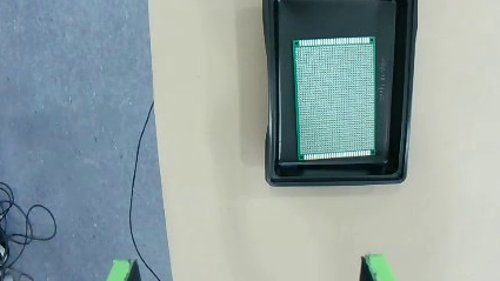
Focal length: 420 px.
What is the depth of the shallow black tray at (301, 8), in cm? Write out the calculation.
True span ≈ 13.2 cm
Opposite edges: (268, 83), (411, 83)
Apparent span = 411 − 268 = 143 px
Depth = focal length × true span ÷ apparent span = 420 × 13.2 ÷ 143 = 38.8 cm
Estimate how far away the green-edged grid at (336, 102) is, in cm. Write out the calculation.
True span ≈ 11.9 cm
Opposite edges: (333, 37), (339, 157)
Apparent span = √((339 − 333)² + (157 − 37)²) = 120 px
Depth = focal length × true span ÷ apparent span = 420 × 11.9 ÷ 120 = 41.6 cm
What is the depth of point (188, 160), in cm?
42.7
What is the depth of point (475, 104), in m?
0.41
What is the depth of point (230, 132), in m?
0.42
